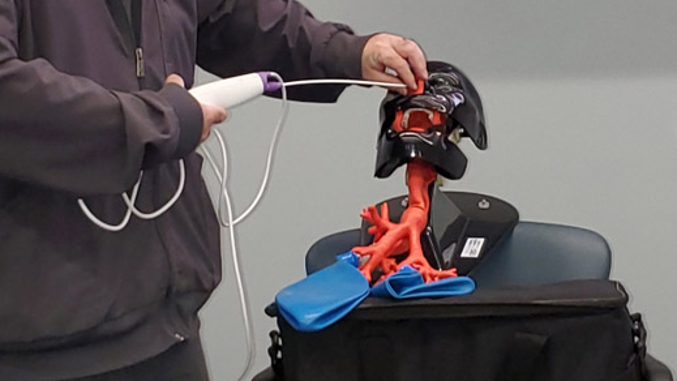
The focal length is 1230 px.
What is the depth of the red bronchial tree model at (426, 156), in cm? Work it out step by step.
Edge pixels: (430, 61), (390, 275)
Actual span ≈ 29.3 cm
Span in the image = √((430 - 390)² + (275 - 61)²) = 218 px
Distance = focal length · actual span / span in the image = 1230 · 29.3 / 218 = 165.3 cm
